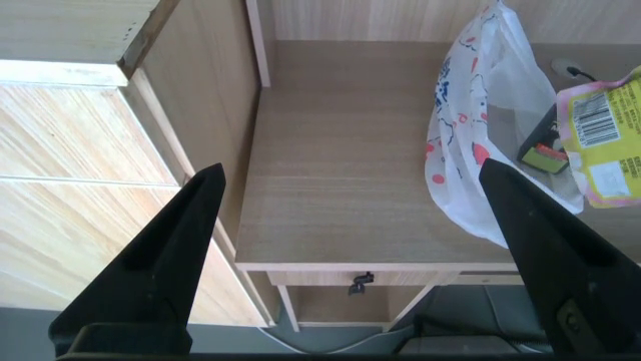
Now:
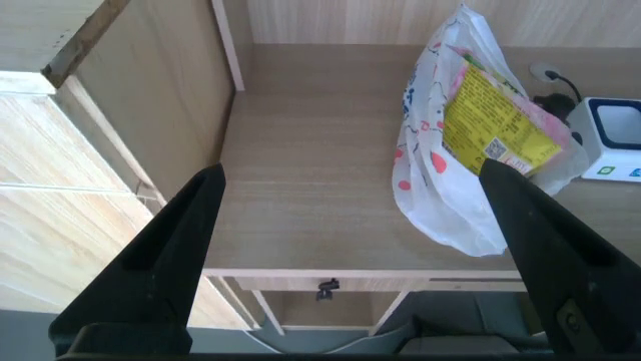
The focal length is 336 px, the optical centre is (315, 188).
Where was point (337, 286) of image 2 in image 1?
[371, 280]
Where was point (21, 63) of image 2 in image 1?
[94, 55]
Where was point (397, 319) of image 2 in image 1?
[410, 315]
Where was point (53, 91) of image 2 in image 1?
[125, 83]
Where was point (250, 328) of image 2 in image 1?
[266, 325]
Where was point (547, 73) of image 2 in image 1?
[569, 69]
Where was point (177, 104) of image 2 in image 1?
[216, 99]
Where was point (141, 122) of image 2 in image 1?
[189, 116]
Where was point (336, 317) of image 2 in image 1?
[351, 313]
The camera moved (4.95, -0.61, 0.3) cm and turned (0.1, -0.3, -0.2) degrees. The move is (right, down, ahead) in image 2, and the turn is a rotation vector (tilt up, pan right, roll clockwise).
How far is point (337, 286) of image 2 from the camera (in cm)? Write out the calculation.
Same point in image 1: (371, 280)
Lens distortion: small
Without the rotation = (371, 280) rotated by (-0.1, 0.3, 0.2) degrees = (373, 281)
Disparity in x = 373 - 337 = 36 px
Pixels from centre = 373 - 315 = 58 px
Depth = (focal length * move right - pixels from centre * move ahead) / disparity = (336 * 4.95 - 58 * 0.3) / 36 = (1663.2 - 17.4) / 36 = 1645.8 / 36 = 45.7 cm
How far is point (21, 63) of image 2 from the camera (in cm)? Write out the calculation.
Same point in image 1: (94, 55)
Lens distortion: small
Without the rotation = (94, 55) rotated by (-0.1, 0.3, 0.2) degrees = (97, 55)
Disparity in x = 97 - 21 = 76 px
Pixels from centre = 97 - 315 = -218 px
Depth = (focal length * move right - pixels from centre * move ahead) / disparity = (336 * 4.95 - (-218) * 0.3) / 76 = (1663.2 - (-65.4)) / 76 = 1728.6 / 76 = 22.7 cm
